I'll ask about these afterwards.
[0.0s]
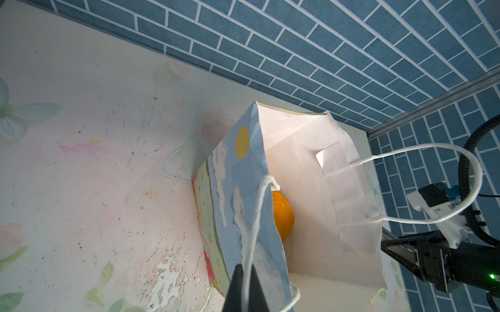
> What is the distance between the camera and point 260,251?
By my estimate, point 260,251 is 5.2 inches from the camera.
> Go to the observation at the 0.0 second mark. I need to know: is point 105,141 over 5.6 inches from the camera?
Yes.
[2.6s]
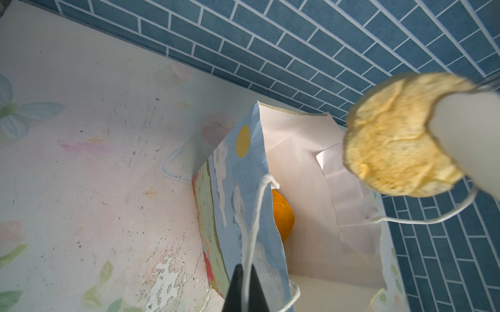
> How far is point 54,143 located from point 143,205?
The actual distance between point 54,143 and point 143,205 is close to 6.9 inches.
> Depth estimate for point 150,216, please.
Along the camera's viewing axis, point 150,216 is 13.1 inches out.
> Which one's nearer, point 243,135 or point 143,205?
Measured from the camera, the closer of point 243,135 and point 143,205 is point 243,135.
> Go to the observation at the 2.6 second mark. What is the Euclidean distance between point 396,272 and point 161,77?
The actual distance between point 396,272 and point 161,77 is close to 37.3 inches.
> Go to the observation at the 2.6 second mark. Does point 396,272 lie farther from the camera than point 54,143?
Yes.
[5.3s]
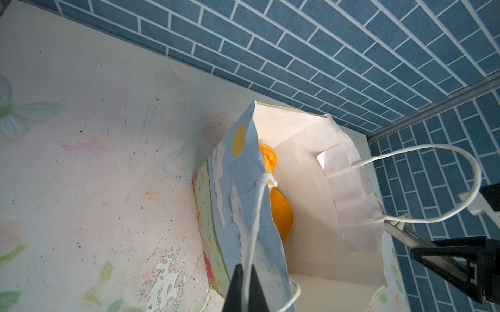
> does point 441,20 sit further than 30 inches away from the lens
No.
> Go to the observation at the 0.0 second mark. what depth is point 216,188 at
Point 216,188 appears at a camera distance of 9.5 inches.
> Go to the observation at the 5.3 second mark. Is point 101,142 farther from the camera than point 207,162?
Yes.
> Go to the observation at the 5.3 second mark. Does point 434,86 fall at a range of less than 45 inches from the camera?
Yes.
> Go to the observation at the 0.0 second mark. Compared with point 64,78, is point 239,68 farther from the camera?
Yes.
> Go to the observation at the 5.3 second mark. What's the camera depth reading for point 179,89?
From where the picture was taken, point 179,89 is about 17.2 inches away.
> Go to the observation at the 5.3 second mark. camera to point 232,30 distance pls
Point 232,30 has a depth from the camera of 16.2 inches.
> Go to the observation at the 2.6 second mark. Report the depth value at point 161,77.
Seen from the camera, point 161,77 lies at a depth of 16.8 inches.
